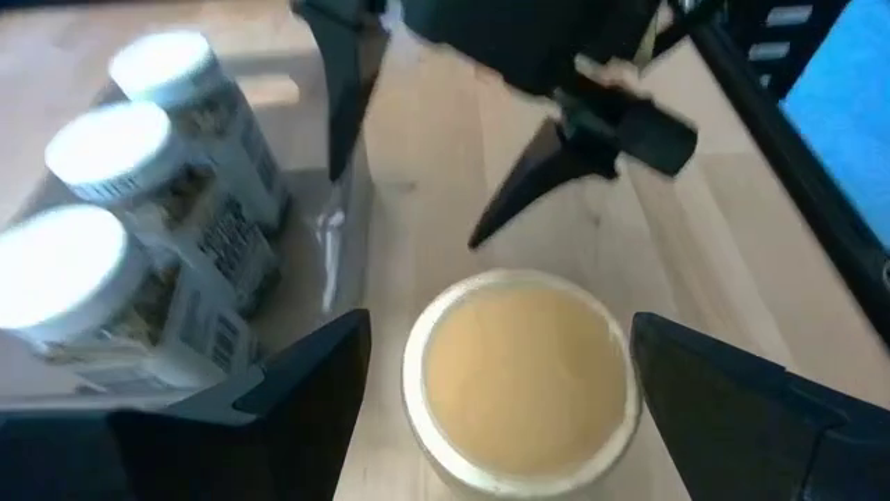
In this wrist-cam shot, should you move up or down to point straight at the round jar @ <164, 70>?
up

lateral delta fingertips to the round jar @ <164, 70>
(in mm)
left by 136 mm

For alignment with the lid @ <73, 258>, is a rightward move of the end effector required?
no

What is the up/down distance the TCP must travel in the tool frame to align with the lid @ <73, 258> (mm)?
up by 7 mm

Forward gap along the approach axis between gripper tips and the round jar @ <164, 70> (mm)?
116 mm

